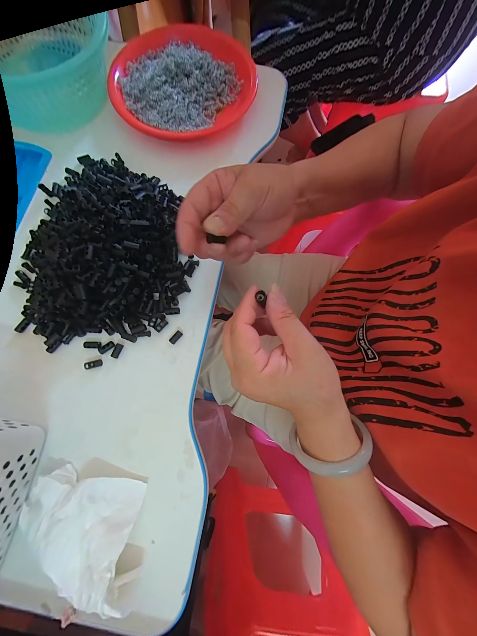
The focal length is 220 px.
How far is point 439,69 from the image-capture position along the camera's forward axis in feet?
2.113

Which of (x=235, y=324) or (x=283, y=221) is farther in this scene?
(x=283, y=221)

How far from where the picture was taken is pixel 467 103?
203 mm

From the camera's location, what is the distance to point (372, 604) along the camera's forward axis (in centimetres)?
19.1

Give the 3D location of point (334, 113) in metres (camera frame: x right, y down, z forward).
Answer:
(0.324, -0.690, 0.748)

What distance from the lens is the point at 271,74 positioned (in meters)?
0.395

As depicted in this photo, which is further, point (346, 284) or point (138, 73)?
point (138, 73)

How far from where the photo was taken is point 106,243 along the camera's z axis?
0.265m

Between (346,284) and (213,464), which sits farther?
(213,464)

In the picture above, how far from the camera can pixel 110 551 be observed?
0.728ft

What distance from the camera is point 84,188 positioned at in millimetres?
300

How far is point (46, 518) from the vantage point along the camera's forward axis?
226mm

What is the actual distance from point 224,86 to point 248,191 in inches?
13.90

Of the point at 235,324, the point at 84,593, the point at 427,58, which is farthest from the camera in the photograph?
the point at 427,58

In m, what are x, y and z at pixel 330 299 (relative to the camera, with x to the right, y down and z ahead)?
(0.120, -0.024, 0.288)

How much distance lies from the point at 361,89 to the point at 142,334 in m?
0.906

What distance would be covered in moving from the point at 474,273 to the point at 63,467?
0.434 metres

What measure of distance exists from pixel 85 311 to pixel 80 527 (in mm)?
228

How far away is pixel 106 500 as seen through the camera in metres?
0.240

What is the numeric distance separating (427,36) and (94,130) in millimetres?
873

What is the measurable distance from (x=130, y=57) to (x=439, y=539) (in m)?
0.728

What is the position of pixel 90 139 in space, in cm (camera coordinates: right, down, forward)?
(-23.4, -28.3, 35.1)

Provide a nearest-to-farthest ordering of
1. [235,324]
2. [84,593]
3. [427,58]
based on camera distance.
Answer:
1. [235,324]
2. [84,593]
3. [427,58]
